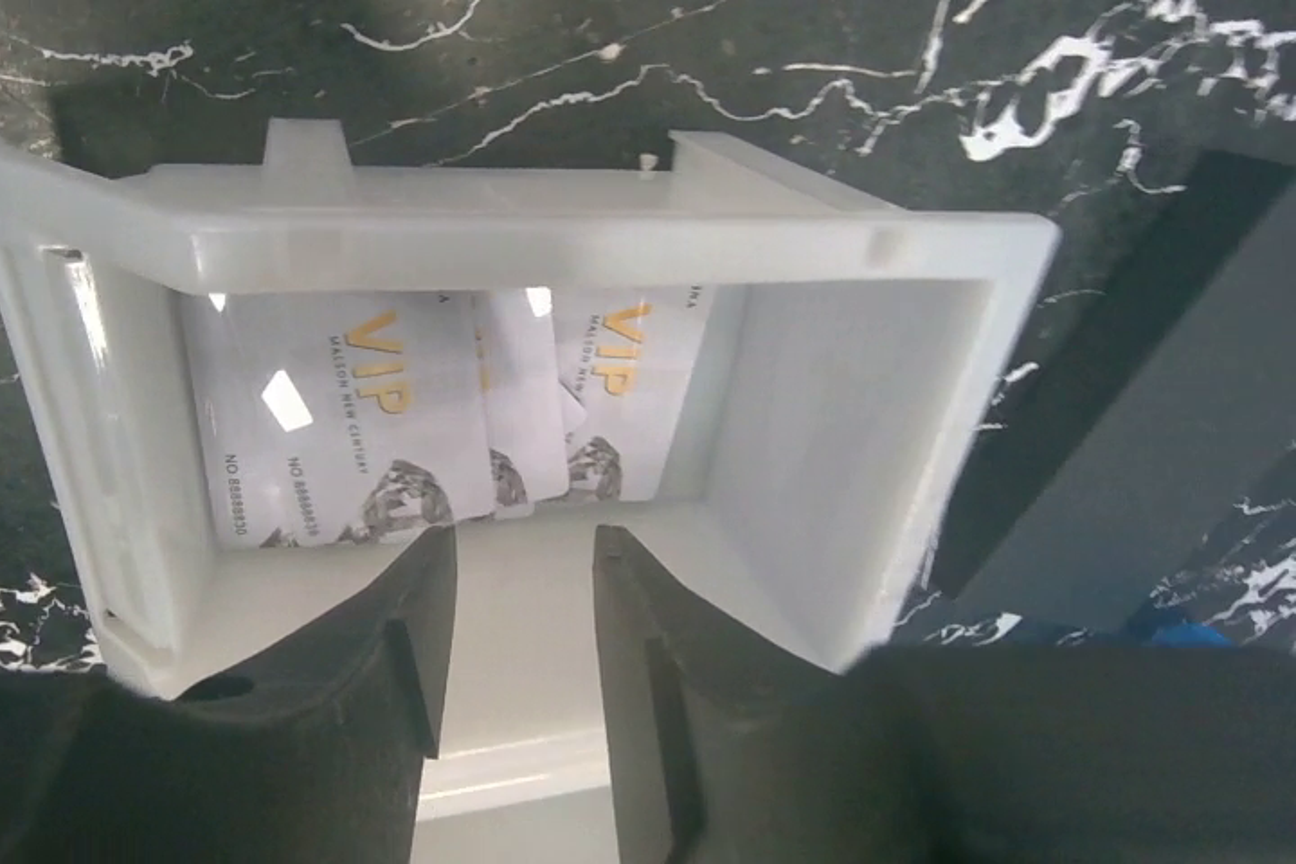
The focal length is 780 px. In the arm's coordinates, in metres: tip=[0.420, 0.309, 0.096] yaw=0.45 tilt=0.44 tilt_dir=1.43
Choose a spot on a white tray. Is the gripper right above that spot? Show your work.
White tray: at (850, 360)
Spot straight below the gripper: (464, 404)
Error right in the picture ≈ 0.080 m
Error up in the picture ≈ 0.020 m
Picture right, in the arm's axes = (cos(yaw), sin(yaw)) = (cos(0.45), sin(0.45)) = (0.900, 0.435)
Picture up, in the arm's axes = (-sin(yaw), cos(yaw)) = (-0.435, 0.900)
Move = error right × picture right + error up × picture up = 0.080 × (0.900, 0.435) + 0.020 × (-0.435, 0.900) = (0.063, 0.053) m
Target = tip + move = (0.420, 0.309) + (0.063, 0.053) = (0.483, 0.362) m
Distance to move = √(0.063² + 0.053²) = 0.082 m
Lined up (within 0.02 m)? 0.082 ≥ 0.02, so no
